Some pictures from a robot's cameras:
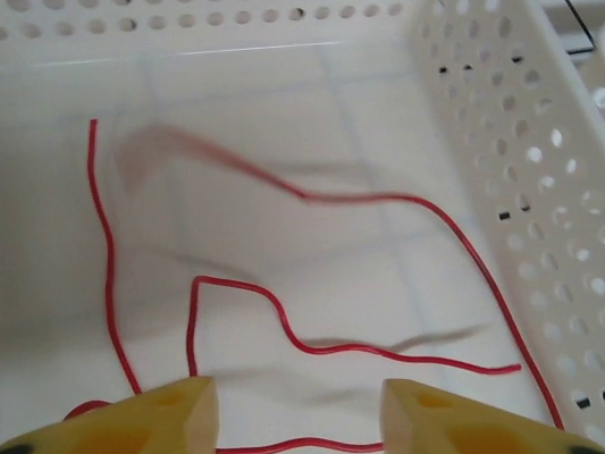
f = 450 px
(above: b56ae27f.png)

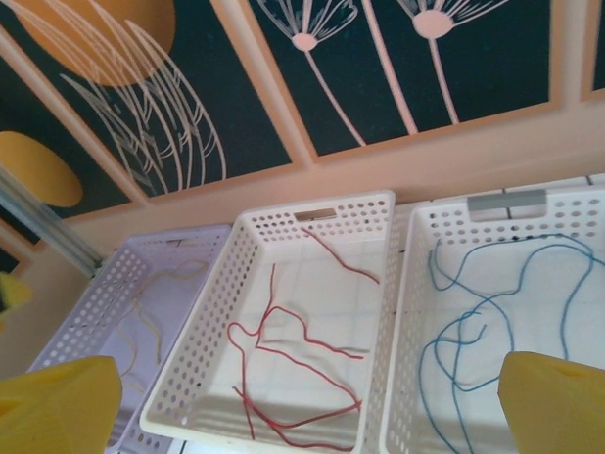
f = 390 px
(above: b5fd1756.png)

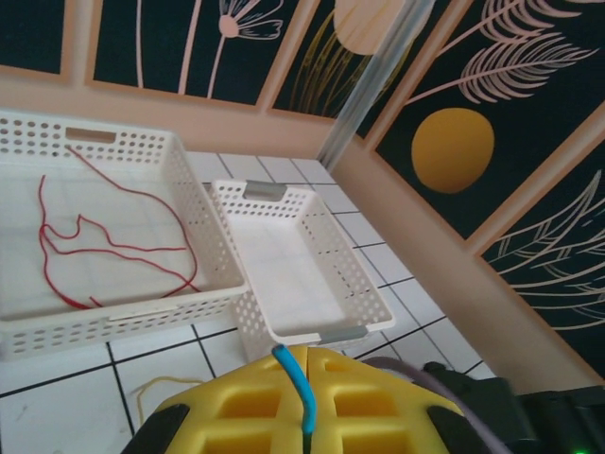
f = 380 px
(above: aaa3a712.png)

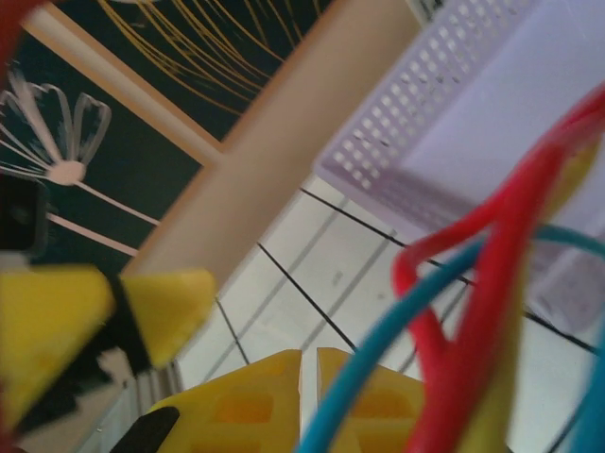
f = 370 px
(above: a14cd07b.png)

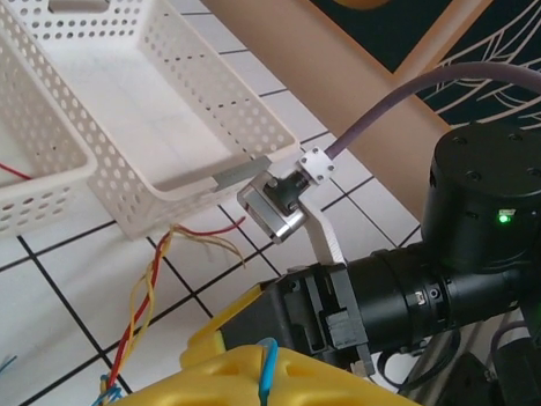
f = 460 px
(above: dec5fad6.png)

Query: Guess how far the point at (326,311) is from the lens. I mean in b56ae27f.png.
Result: around 207 mm
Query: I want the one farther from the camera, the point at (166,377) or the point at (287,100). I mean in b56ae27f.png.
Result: the point at (287,100)
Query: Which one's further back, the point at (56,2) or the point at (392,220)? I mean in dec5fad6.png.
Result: the point at (392,220)
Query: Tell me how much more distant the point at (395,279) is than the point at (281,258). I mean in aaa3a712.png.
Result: around 114 mm
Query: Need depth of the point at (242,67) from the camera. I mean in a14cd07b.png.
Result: around 533 mm
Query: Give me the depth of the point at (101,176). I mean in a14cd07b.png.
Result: around 498 mm
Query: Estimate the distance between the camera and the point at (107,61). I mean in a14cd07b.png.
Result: around 462 mm
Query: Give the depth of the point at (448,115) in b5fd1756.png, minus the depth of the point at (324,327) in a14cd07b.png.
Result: 144 mm
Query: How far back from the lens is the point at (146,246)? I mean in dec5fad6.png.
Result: around 425 mm
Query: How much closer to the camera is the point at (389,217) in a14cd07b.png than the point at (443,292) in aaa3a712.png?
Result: 545 mm
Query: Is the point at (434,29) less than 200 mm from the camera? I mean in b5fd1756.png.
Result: no
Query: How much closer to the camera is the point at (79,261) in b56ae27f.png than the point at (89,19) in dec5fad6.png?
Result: 338 mm
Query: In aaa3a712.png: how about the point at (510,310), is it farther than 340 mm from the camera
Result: yes
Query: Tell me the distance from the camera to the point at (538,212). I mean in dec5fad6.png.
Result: around 211 mm
